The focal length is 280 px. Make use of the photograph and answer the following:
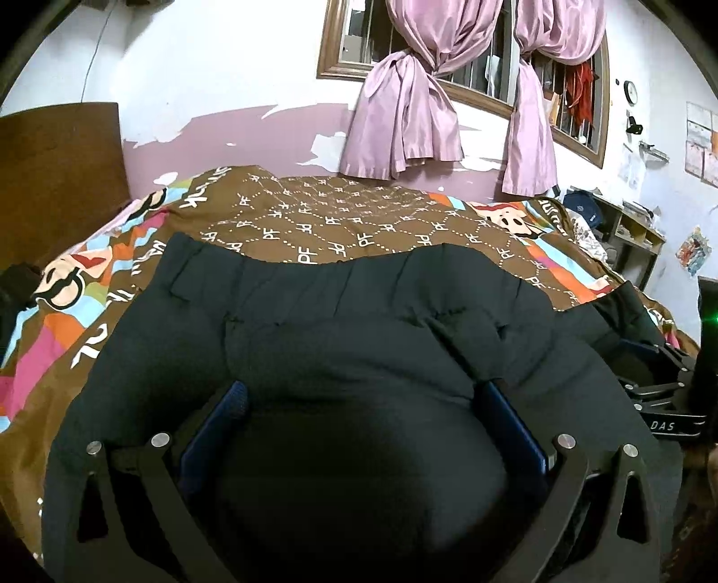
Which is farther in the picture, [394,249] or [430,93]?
[430,93]

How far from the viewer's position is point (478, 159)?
1.05 meters

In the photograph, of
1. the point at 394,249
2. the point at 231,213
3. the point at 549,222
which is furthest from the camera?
the point at 549,222

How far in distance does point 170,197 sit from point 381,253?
0.69m

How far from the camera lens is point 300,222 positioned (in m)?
0.46

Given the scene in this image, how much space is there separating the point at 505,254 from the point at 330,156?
81.8 cm

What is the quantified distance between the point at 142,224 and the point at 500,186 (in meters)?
1.45

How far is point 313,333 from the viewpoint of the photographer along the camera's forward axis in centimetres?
13.0

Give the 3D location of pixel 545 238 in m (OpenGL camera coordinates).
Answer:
(0.685, 0.234, -0.837)

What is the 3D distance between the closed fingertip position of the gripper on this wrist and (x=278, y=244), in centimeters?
29.7

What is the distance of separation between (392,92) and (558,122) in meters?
1.01

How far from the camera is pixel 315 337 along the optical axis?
0.13 meters

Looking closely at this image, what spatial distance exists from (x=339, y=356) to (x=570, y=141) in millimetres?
1757

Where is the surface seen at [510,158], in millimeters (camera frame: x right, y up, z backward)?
(702, 672, -1023)

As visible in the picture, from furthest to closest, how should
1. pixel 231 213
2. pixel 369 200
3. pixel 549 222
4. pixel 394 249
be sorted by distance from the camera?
pixel 549 222 → pixel 369 200 → pixel 231 213 → pixel 394 249

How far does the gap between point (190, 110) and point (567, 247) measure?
1.52 meters

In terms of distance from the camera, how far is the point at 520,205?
3.489 ft

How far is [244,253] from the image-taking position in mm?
343

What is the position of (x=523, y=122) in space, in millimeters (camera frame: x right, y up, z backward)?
(756, 831, -904)

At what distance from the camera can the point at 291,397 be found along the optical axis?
113 millimetres

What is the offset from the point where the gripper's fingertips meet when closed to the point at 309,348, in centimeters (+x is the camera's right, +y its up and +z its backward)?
(-2.4, 1.3, 0.6)

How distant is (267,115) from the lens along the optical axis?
2.753 feet

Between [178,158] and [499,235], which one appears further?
[178,158]

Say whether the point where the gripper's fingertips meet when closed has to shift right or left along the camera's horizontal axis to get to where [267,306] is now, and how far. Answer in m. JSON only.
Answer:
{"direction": "left", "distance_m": 0.054}

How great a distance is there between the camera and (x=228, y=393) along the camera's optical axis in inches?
3.64

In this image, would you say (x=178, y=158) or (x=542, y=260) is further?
(x=178, y=158)

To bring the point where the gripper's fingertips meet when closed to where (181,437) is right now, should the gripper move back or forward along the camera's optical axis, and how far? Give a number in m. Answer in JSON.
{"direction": "back", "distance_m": 0.066}
